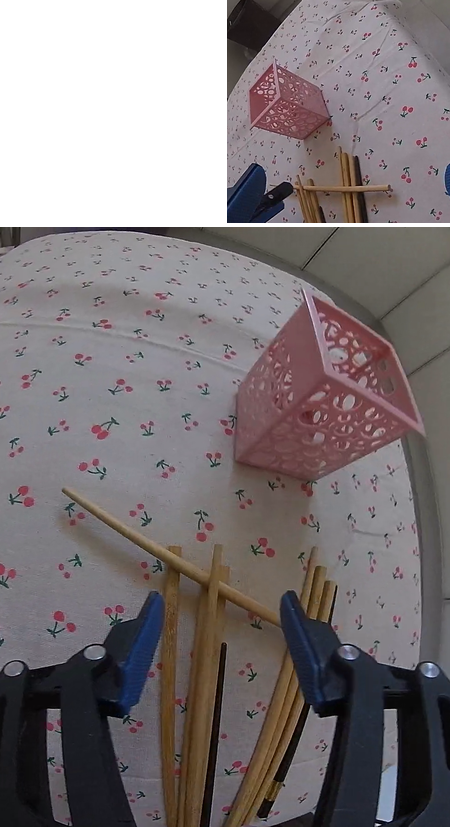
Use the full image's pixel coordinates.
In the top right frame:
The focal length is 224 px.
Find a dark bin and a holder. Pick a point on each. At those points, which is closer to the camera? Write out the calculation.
Dark bin: at (247, 24), depth ~ 91.7 cm
Holder: at (284, 103), depth ~ 28.1 cm
Depths: 28.1 < 91.7
Closer: holder
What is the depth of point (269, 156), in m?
0.409
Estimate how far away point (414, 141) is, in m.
0.248
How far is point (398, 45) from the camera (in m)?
0.307
